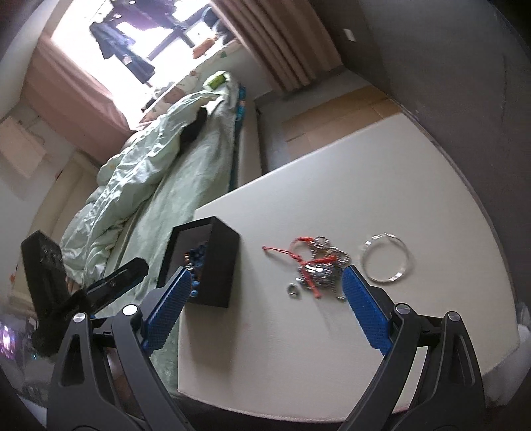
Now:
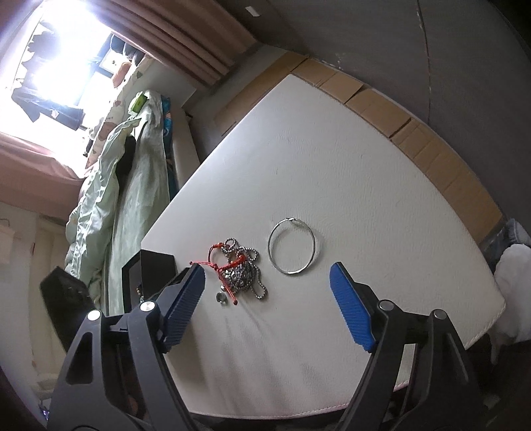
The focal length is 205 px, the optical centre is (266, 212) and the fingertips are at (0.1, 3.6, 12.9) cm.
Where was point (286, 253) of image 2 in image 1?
[377, 263]
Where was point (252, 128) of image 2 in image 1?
[356, 148]
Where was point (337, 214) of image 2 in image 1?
[428, 242]
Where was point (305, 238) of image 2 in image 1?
[398, 255]
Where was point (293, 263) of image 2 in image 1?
[382, 273]
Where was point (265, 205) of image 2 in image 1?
[366, 217]
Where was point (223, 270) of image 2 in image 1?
[307, 264]
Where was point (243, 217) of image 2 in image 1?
[341, 221]
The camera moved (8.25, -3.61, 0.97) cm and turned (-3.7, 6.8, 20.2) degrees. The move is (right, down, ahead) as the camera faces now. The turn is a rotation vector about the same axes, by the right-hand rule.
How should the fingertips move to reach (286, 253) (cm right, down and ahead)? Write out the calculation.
In image 1: (377, 263)
Lens distortion: too large to triangulate
Estimated depth ≈ 18.6 cm
Right of the camera = (x - centre x) · depth / focal length = (286 - 266) · 18.6 / 205 = 1.8 cm
Down from the camera = (y - centre y) · depth / focal length = (253 - 212) · 18.6 / 205 = 3.7 cm
From the fingertips = (right, down, depth) - fingertips = (1.8, 3.7, 18.6) - (0.1, 3.6, 12.9) = (1.7, 0.1, 5.7) cm
Between the fingers? no
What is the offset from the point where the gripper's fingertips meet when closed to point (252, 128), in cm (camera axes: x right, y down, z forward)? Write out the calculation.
In image 1: (356, 148)
Lens distortion: too large to triangulate
Estimated depth ≈ 26.0 cm
Right of the camera ≈ -1.9 cm
Down from the camera ≈ -11.4 cm
From the fingertips = (right, down, depth) - fingertips = (-1.9, -11.4, 26.0) - (0.1, 3.6, 12.9) = (-2.0, -15.0, 13.1) cm
Between the fingers? no
